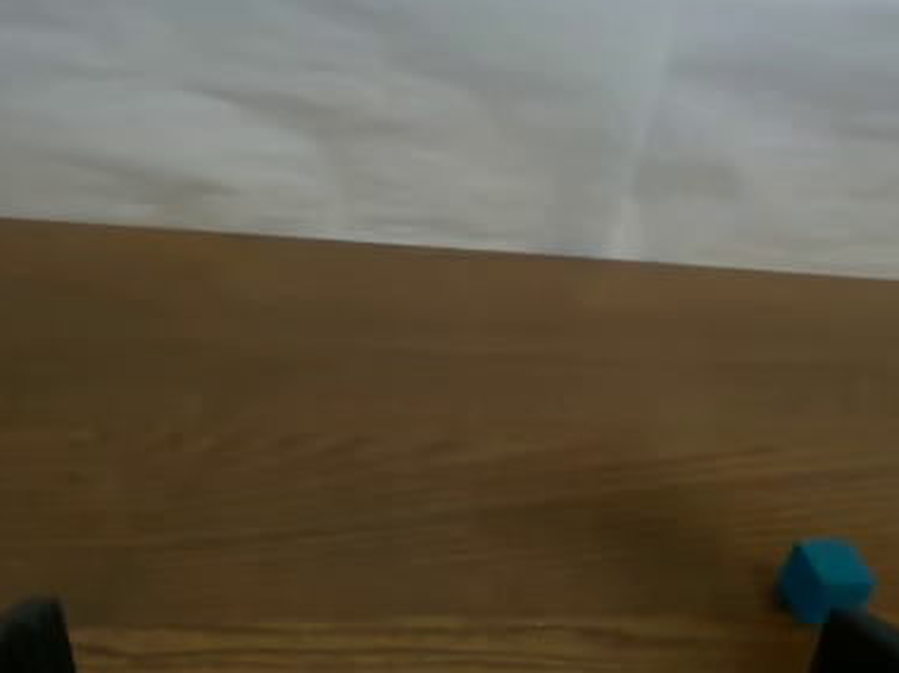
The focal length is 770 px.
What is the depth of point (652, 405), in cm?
48.2
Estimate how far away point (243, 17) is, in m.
0.535
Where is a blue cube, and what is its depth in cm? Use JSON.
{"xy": [826, 581], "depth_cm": 33.4}
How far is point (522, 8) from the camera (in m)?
0.554
